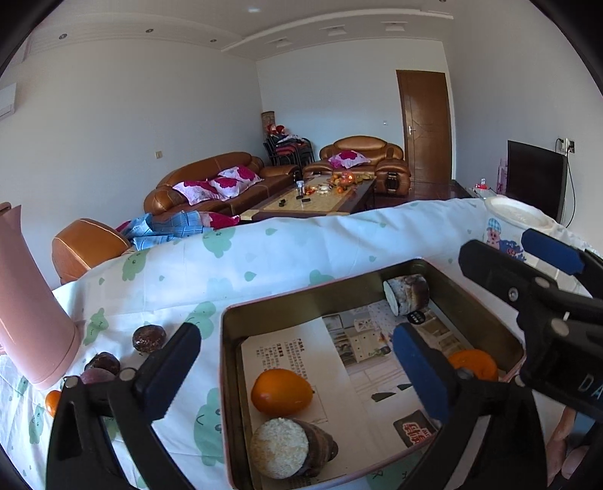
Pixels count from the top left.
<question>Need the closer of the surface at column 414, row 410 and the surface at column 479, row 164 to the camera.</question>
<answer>the surface at column 414, row 410</answer>
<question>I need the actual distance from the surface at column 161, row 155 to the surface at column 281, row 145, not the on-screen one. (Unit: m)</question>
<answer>2.08 m</answer>
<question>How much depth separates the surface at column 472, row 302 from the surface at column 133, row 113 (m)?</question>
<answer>1.67 m</answer>
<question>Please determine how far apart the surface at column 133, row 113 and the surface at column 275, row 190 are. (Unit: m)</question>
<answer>2.07 m</answer>
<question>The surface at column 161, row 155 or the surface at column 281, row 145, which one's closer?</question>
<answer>the surface at column 161, row 155</answer>
